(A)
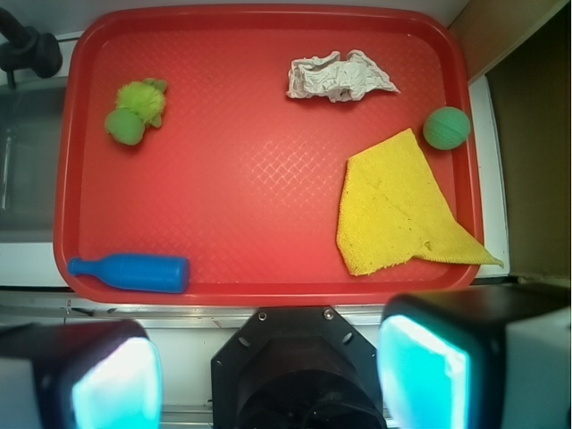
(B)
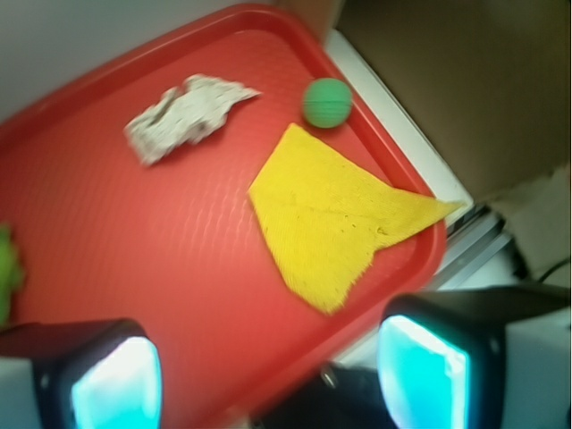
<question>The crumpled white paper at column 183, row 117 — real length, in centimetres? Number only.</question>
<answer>10.9</answer>
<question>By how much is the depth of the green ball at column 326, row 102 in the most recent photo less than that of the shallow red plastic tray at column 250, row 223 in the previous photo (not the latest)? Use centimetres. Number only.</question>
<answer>5.1</answer>
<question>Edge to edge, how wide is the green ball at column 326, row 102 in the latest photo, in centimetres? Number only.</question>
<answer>4.2</answer>
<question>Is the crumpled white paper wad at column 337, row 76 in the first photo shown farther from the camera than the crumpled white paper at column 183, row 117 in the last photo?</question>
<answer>Yep</answer>
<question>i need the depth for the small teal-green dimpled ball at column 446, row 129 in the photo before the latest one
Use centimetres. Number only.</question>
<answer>27.5</answer>
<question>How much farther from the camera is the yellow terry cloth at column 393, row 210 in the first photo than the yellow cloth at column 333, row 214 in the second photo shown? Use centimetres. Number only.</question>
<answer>4.2</answer>
